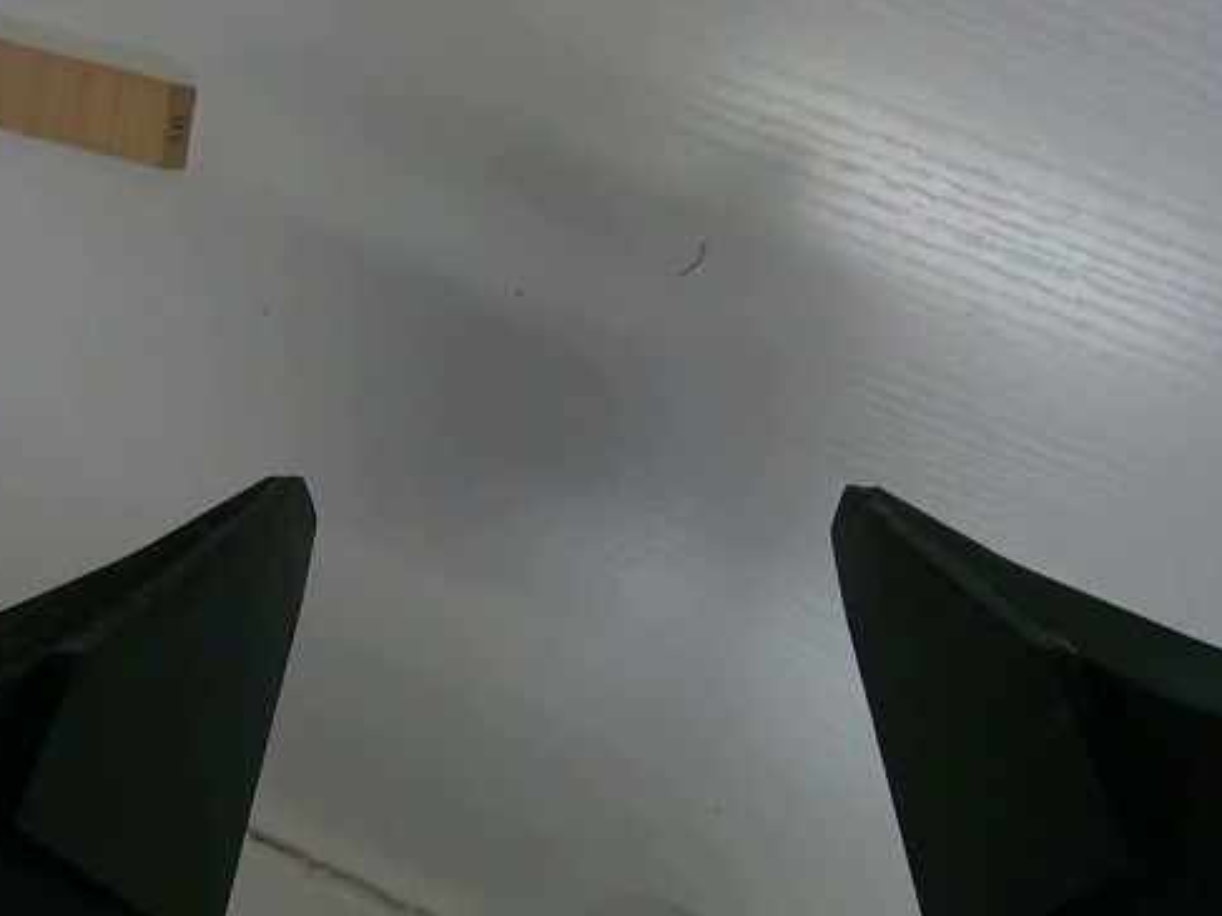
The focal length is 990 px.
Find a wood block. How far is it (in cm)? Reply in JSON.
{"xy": [26, 91], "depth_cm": 28.5}
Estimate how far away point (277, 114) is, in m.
0.286
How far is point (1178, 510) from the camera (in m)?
0.263
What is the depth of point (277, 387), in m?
0.302
